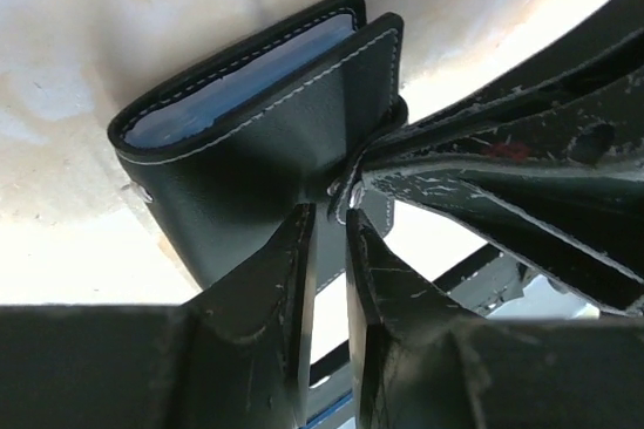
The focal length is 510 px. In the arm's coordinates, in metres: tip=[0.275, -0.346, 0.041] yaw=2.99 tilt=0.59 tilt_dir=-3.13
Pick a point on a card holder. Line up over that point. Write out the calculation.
Card holder: pixel (257, 143)
Spot straight below the gripper: (308, 199)
Offset right in the image ≈ -0.014 m
Offset up in the image ≈ 0.030 m
Image right, in the arm's axes = (cos(yaw), sin(yaw)) = (cos(2.99), sin(2.99)) = (-0.989, 0.151)
Image up, in the arm's axes = (-sin(yaw), cos(yaw)) = (-0.151, -0.989)
Move = offset right × image right + offset up × image up = -0.014 × (-0.989, 0.151) + 0.030 × (-0.151, -0.989) = (0.009, -0.032) m
Goal = tip + move = (0.275, -0.346) + (0.009, -0.032) = (0.284, -0.378) m
Distance to move = √(0.009² + (-0.032)²) = 0.033 m
Lined up before the move (within 0.02 m)? 0.033 ≥ 0.02, so no
